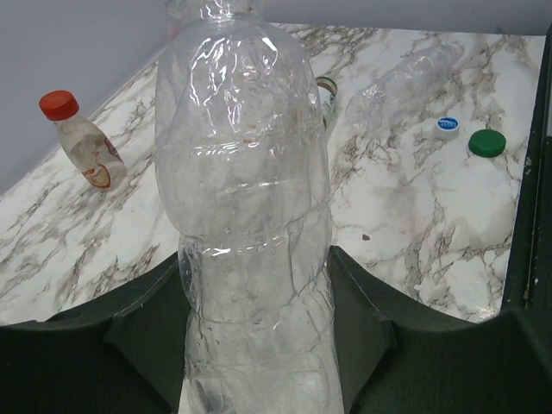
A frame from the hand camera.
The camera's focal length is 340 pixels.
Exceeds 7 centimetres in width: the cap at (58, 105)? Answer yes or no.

no

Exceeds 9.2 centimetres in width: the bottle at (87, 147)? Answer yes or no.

no

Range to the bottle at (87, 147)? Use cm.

About 46.2 centimetres from the camera.

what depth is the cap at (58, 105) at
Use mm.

It's roughly 404 millimetres from the lens.

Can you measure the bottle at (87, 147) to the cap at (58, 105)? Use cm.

Somewhere around 7.0 centimetres.

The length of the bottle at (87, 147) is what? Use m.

Estimated 0.150 metres.

